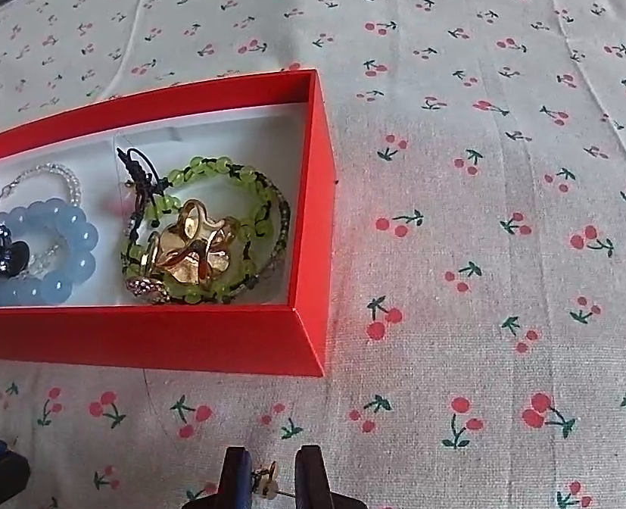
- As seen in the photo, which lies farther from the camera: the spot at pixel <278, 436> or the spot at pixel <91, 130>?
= spot at pixel <91, 130>
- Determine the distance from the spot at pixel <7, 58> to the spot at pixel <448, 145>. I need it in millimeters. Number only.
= 377
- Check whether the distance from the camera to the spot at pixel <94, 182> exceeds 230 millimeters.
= Nope
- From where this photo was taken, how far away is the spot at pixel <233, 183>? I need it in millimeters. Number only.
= 157
